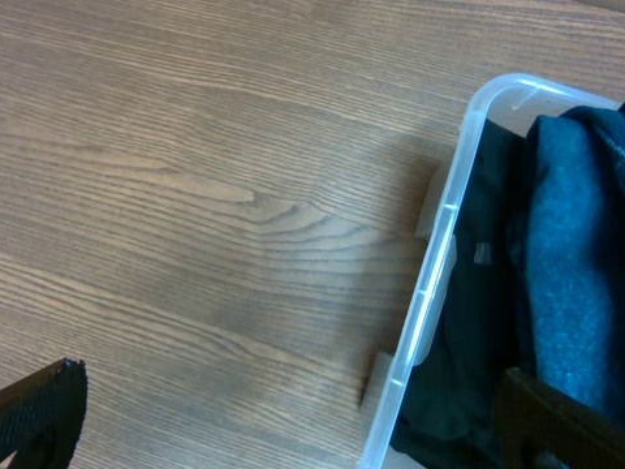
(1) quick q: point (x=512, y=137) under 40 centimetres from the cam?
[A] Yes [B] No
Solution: A
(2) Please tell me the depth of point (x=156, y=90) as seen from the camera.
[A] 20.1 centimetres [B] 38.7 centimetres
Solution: B
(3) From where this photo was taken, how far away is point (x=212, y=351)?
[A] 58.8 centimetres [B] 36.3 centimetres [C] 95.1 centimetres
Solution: B
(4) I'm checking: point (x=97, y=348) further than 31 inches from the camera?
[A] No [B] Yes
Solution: A
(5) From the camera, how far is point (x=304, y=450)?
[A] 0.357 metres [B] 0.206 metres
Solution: A
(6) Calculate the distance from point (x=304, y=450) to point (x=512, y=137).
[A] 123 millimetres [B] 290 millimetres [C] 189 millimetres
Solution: B
